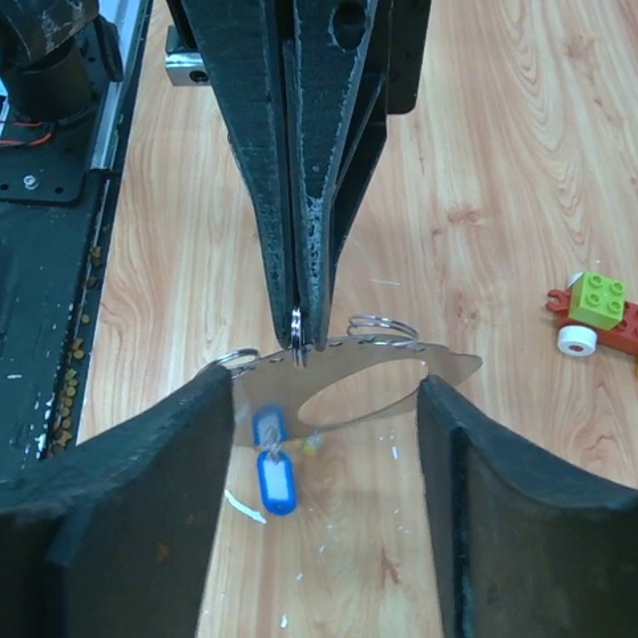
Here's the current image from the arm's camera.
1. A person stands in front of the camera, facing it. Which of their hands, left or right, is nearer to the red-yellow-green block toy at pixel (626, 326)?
left
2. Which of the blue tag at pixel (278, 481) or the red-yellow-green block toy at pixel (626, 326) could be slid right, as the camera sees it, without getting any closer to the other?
the red-yellow-green block toy
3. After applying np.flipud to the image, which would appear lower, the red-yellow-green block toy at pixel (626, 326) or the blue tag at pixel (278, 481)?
the red-yellow-green block toy
